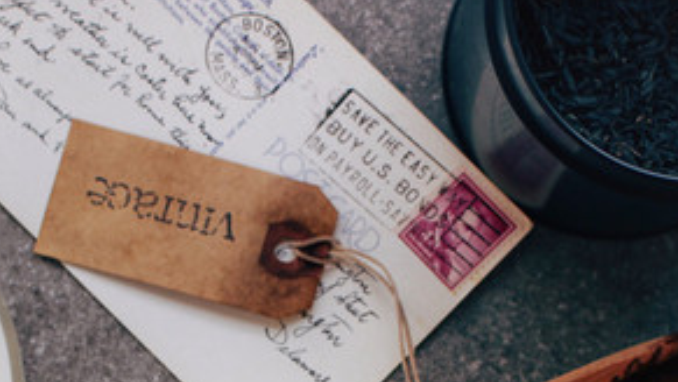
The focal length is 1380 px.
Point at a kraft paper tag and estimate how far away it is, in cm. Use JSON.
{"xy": [182, 222], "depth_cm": 34.6}
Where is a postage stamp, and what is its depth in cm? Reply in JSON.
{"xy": [457, 231], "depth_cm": 35.1}
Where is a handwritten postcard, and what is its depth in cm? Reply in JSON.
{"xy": [220, 94], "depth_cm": 35.2}
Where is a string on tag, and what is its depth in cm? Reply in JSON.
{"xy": [397, 303], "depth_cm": 34.8}
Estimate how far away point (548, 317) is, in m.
0.352
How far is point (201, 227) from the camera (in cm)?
34.6
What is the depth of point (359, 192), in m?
0.352
